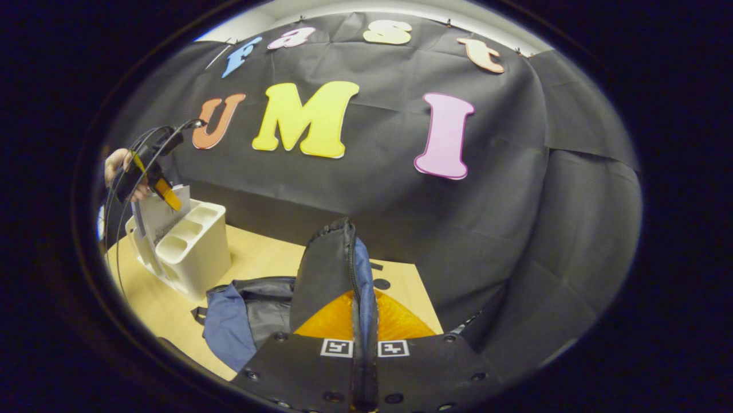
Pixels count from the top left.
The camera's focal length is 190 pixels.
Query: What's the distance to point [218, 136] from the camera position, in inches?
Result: It's roughly 21.0 inches from the lens.
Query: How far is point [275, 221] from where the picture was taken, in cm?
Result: 62.7 centimetres from the camera.
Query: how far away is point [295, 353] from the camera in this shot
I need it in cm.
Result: That's 5.7 centimetres.
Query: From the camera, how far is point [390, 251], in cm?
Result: Somewhere near 64.0 centimetres.
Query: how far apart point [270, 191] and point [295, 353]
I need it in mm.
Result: approx 628 millimetres
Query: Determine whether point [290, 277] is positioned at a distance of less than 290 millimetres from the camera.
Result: no
